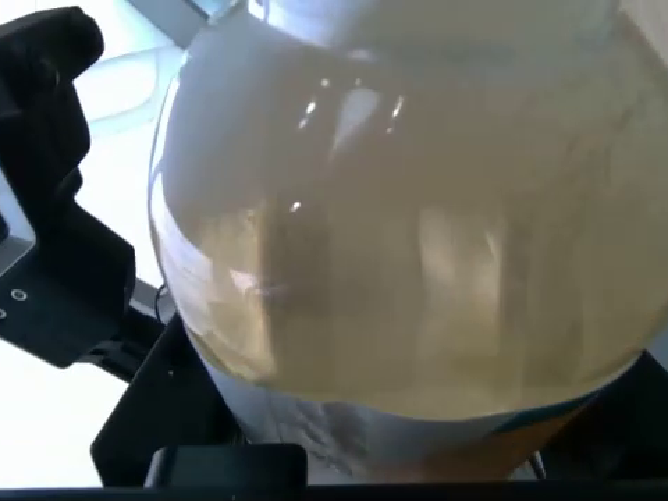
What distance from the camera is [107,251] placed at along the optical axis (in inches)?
10.70

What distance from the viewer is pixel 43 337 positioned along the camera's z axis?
27.0 centimetres

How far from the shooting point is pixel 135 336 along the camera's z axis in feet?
0.966

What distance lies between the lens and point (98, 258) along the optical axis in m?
0.267

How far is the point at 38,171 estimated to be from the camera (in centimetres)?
22.4

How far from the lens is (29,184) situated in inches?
8.71

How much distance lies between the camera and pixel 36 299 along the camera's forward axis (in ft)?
0.834
